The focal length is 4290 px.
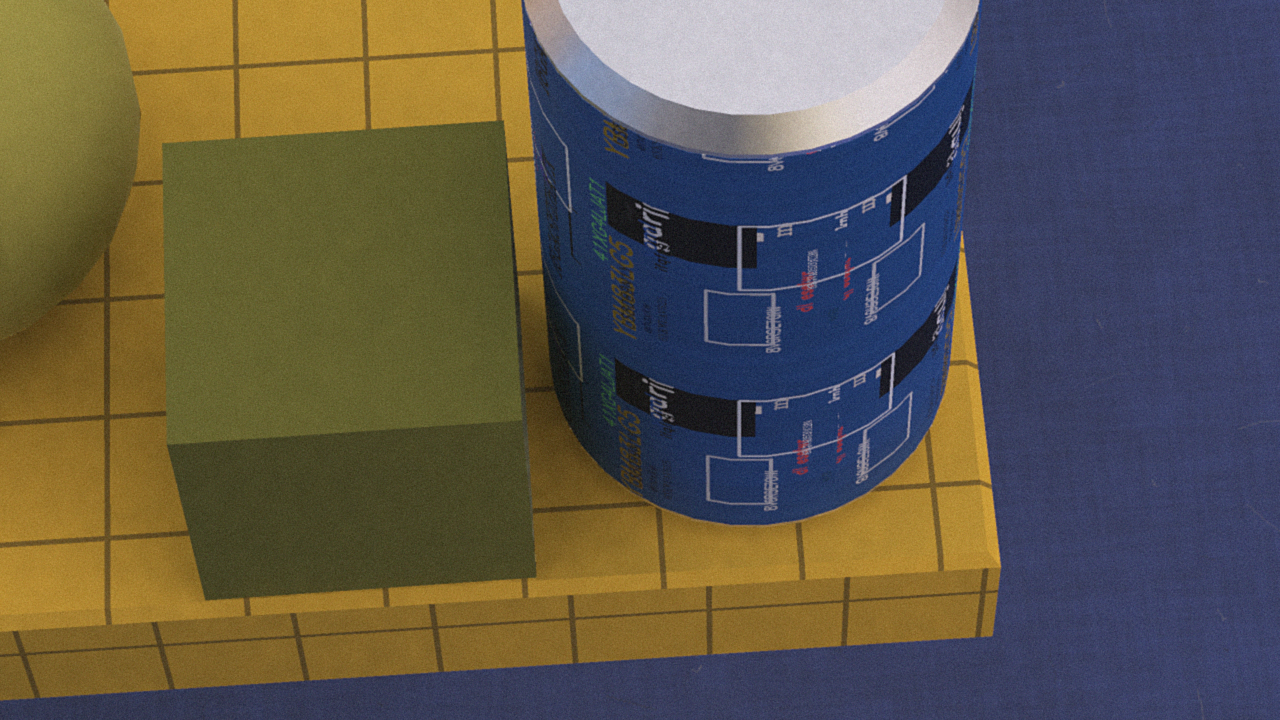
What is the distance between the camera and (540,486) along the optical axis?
27.64 inches

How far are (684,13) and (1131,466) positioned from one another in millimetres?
850

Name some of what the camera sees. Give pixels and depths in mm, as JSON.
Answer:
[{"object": "can", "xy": [750, 239], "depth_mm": 613}]

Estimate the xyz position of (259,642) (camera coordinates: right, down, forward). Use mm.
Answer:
(-62, 46, 703)

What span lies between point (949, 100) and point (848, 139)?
0.073 feet

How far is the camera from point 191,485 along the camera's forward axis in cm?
65.8

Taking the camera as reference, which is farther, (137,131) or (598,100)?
(137,131)

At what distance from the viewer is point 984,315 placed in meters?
1.46

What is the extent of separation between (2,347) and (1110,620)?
29.14 inches

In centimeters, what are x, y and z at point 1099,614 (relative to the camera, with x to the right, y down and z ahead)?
(15.0, 8.3, 140.5)

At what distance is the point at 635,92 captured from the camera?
59.5cm

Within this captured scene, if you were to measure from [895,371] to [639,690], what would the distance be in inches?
29.08

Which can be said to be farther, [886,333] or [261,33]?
[261,33]

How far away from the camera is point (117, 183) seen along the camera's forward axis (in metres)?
0.69

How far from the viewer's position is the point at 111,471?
705mm

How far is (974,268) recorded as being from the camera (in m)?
1.47

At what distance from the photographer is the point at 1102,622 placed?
1404 millimetres
